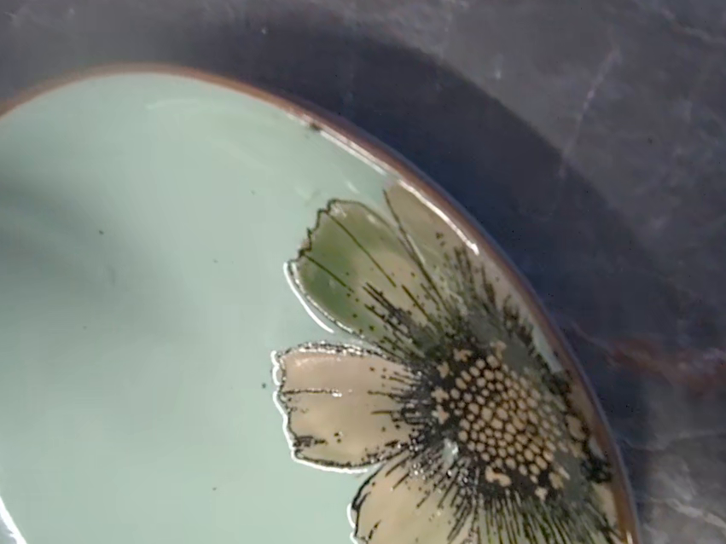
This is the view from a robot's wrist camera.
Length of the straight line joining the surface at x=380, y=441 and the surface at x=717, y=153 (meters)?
About 0.084 m.
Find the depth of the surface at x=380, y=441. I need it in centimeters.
About 12.6 cm.
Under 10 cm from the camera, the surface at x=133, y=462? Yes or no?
No.
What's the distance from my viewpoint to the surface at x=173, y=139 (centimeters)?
About 11.7 cm.
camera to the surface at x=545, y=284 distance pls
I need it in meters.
About 0.114 m.
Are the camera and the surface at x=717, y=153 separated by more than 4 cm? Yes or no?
Yes.
